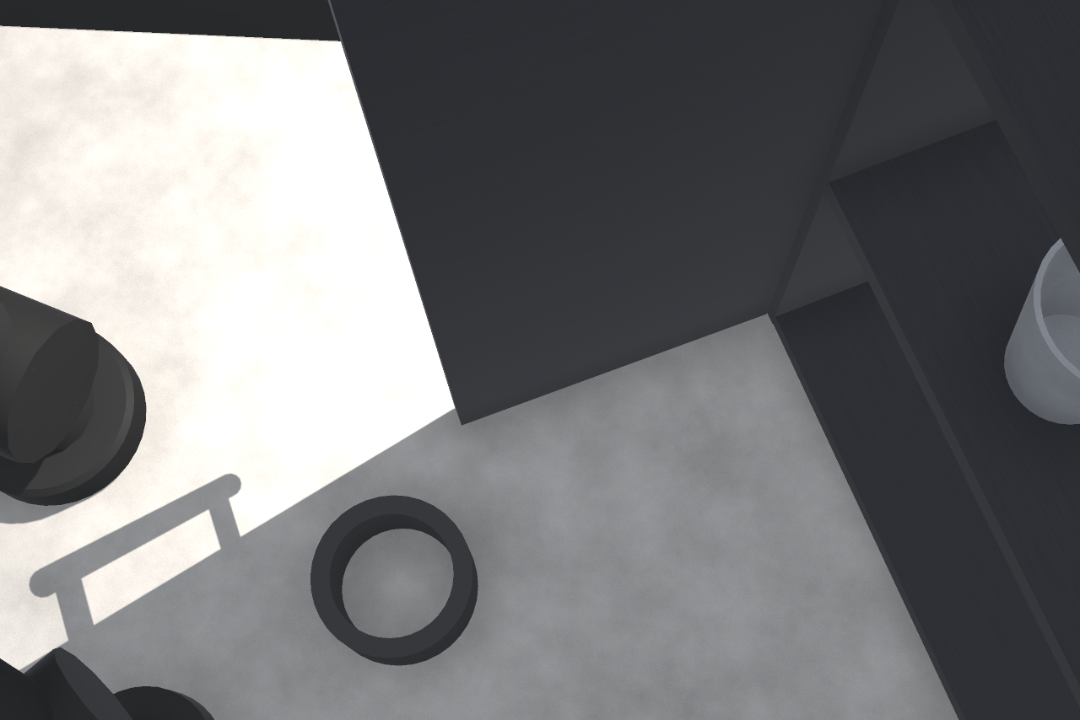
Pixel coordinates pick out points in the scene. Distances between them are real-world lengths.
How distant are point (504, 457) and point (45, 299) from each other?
1.106 feet

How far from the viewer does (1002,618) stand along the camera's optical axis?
34.65 inches

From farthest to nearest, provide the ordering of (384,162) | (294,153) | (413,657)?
(294,153) → (413,657) → (384,162)

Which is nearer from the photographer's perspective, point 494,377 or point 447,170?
point 447,170

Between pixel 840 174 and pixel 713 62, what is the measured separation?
180 millimetres

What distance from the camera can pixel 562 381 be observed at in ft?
3.047

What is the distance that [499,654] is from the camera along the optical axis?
35.25 inches

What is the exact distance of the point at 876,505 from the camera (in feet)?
2.966

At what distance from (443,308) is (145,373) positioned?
0.319 m

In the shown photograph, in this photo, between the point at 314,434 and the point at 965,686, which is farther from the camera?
the point at 314,434

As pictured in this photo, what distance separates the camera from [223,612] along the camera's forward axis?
2.980 feet

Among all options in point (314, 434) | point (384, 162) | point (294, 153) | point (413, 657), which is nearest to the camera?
point (384, 162)

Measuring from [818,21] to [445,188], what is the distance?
169mm

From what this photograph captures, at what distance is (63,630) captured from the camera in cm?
90.8

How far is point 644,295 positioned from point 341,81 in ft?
1.071

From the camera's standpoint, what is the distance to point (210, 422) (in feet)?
3.107

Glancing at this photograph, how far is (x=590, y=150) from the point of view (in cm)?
61.7

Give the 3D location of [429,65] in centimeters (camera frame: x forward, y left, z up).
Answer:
(50.4, 3.9, 10.5)

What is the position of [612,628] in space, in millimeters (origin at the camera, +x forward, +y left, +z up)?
(898, -46, -170)

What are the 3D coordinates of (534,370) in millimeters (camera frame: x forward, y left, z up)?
(885, 3, -7)

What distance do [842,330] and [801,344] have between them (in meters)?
0.029

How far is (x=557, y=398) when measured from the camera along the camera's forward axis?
0.946 metres
